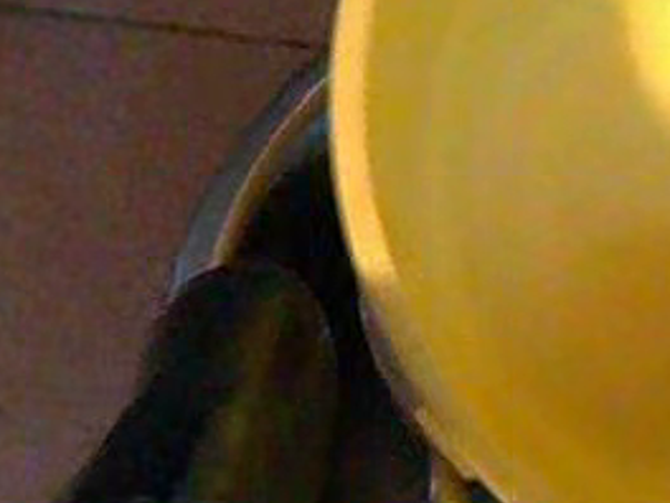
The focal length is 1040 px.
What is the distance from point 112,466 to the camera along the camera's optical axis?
0.236ft

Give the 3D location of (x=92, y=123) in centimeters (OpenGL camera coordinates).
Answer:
(-4.0, 2.1, -18.2)

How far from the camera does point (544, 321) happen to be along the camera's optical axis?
0.444 ft

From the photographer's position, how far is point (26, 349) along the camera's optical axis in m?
0.157

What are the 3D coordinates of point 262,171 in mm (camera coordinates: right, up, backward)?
(-10, 12, -155)

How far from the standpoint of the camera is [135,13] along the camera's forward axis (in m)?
0.197

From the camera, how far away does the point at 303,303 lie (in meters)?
0.100

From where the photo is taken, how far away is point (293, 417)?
0.087m

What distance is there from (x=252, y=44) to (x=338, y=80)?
0.094 metres

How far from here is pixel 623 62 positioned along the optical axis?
0.482ft

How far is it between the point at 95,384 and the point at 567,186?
2.89 inches

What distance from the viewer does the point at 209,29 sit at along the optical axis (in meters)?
0.195

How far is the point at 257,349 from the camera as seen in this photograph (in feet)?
0.285

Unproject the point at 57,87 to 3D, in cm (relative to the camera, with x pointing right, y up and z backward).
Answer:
(-4.7, 2.8, -18.7)

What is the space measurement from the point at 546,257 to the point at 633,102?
2.8cm

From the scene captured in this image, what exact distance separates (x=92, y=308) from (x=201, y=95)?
0.046 m
